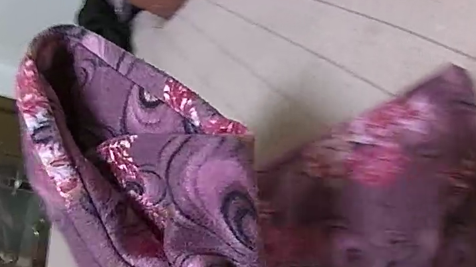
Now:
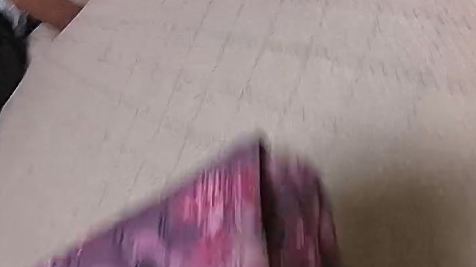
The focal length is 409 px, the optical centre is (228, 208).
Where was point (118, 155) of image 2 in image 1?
hidden
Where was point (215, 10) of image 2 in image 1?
[321, 75]
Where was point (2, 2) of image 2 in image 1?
out of view
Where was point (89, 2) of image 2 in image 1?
out of view
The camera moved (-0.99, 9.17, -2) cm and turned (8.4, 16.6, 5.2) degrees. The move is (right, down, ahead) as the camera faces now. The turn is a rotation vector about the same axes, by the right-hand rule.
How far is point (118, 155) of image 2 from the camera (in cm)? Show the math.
Same point in image 1: hidden, so can't triangulate
Depth by eye ≈ 29.7 cm
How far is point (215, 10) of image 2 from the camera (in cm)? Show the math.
Same point in image 1: (321, 75)
Lens distortion: too large to triangulate
Depth by eye ≈ 25.9 cm
